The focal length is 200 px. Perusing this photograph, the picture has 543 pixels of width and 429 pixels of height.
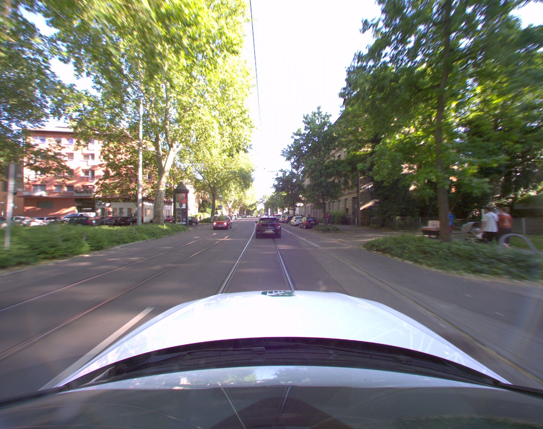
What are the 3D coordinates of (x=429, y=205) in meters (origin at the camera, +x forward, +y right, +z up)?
(18.46, 14.05, 0.69)

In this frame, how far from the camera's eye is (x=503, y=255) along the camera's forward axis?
5.34 metres

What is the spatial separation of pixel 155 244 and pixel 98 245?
7.82 feet

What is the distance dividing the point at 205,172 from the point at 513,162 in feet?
137

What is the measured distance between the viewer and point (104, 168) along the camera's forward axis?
120 feet

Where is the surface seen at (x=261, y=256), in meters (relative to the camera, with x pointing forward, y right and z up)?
(7.38, -0.48, -1.56)

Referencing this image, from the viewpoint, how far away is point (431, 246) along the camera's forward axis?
22.7 feet

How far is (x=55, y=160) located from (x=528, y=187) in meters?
47.8

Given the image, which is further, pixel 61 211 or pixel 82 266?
pixel 61 211

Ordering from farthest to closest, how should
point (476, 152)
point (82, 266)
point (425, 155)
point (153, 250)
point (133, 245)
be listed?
1. point (476, 152)
2. point (133, 245)
3. point (153, 250)
4. point (425, 155)
5. point (82, 266)

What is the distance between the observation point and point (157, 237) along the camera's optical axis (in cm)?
1439

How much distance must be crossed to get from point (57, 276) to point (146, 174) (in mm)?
35148

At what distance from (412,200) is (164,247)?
2065cm

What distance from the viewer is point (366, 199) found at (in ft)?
79.5

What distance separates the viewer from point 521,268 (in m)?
5.06

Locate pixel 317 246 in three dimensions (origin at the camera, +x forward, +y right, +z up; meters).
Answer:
(10.09, 2.10, -1.61)

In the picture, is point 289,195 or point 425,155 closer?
point 425,155

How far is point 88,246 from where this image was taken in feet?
30.0

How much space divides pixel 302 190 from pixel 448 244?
30.0 m

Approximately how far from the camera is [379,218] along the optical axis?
19829 mm

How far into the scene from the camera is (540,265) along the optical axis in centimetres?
490

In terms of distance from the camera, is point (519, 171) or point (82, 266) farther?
point (519, 171)

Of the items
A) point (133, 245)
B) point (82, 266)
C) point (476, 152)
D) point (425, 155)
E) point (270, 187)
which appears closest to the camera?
point (82, 266)
